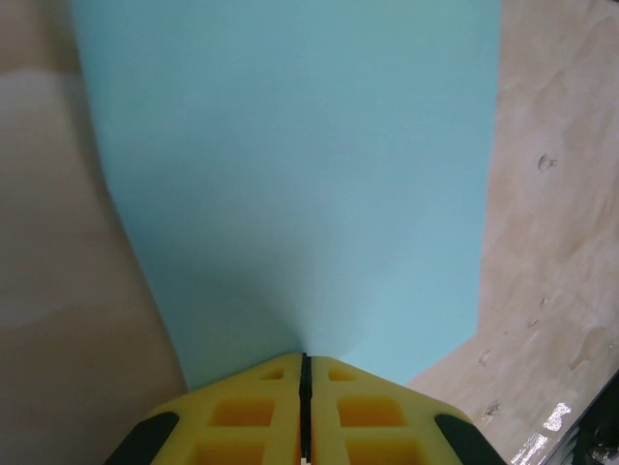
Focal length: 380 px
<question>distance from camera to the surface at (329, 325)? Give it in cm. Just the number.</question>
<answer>9.6</answer>
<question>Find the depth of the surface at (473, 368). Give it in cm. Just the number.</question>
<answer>15.1</answer>
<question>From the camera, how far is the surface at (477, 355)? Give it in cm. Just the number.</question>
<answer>14.9</answer>
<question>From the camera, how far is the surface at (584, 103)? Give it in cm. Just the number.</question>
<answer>14.1</answer>
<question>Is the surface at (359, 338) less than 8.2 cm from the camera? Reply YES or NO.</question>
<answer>NO</answer>
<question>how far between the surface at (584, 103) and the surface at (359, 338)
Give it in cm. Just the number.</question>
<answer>12.5</answer>
